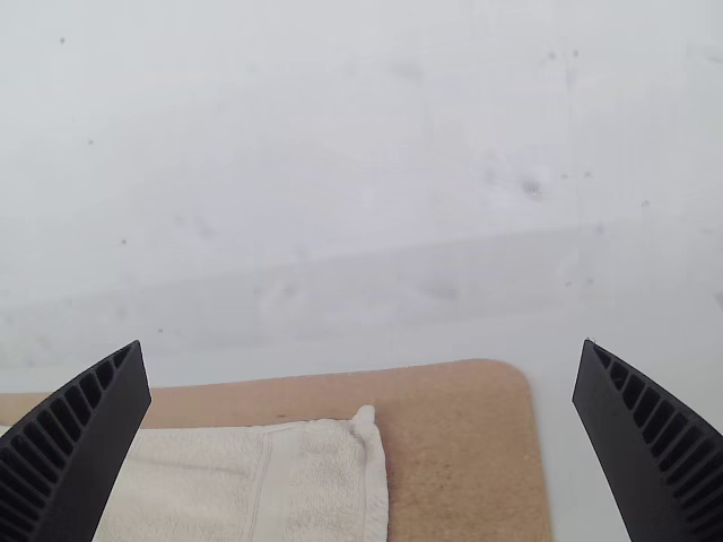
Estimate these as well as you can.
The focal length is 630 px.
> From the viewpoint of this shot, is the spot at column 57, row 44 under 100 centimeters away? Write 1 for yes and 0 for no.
1
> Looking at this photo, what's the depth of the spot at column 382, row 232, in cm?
Approximately 78.9 centimeters.
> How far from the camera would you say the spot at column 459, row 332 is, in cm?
Approximately 49.6 centimeters.
